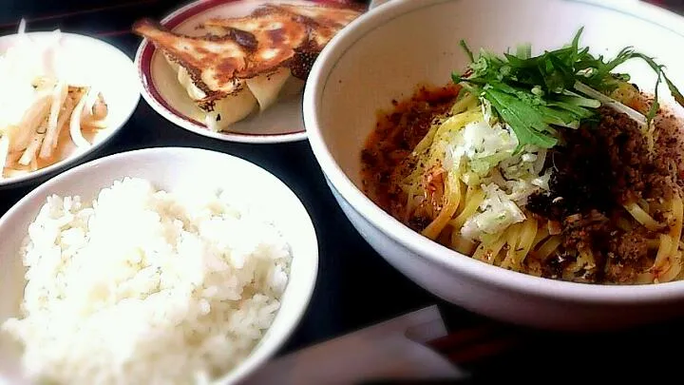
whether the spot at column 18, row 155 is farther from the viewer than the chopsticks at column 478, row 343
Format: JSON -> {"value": true}
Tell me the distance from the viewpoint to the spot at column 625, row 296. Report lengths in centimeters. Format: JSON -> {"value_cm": 38.3}
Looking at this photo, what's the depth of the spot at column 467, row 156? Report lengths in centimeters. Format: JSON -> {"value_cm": 45.9}
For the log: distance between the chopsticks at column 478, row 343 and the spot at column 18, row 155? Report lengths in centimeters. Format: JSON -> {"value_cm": 28.2}
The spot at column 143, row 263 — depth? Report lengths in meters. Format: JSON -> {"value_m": 0.433}
